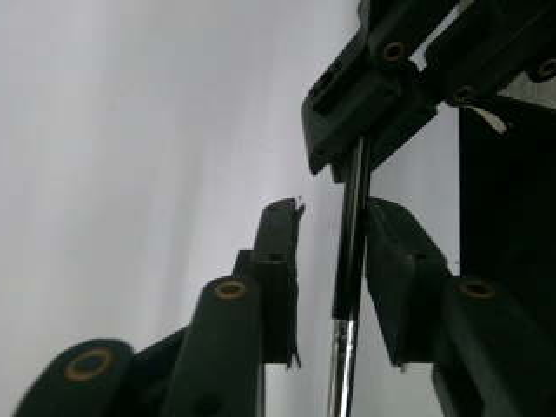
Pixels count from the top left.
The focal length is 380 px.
Q: Between the surface at (454,317) and the surface at (289,395), what's the distance?
a) 0.247 metres b) 0.739 metres c) 0.427 metres d) 0.143 metres
A: d)
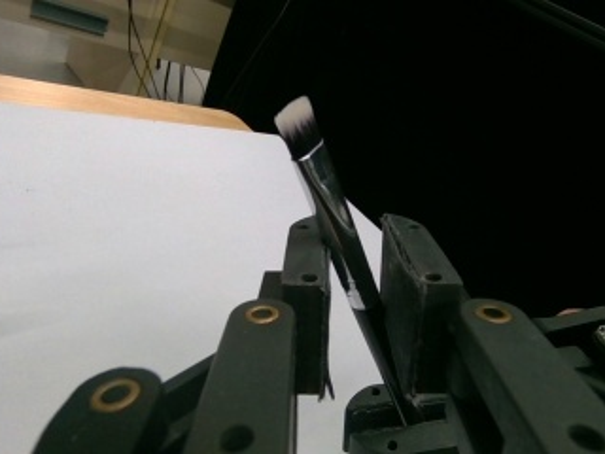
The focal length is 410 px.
Q: Between the surface at (581,369) and the surface at (118,65), what's the distance?
a) 1.814 metres b) 0.871 metres c) 1.257 metres
A: a)
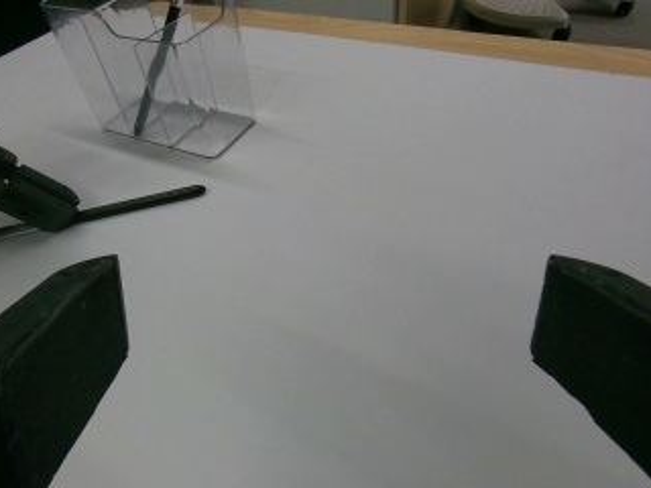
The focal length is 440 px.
Q: Between the surface at (173,27) and the surface at (637,289), what's the distance?
a) 0.198 metres b) 0.127 metres c) 0.308 metres d) 0.082 metres
A: c)
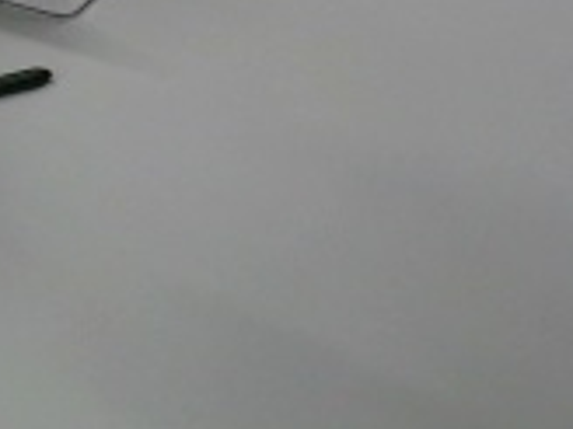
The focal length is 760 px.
Q: Between the surface at (197,71) and the surface at (302,204), what's the distance?
a) 0.078 metres b) 0.111 metres
A: a)
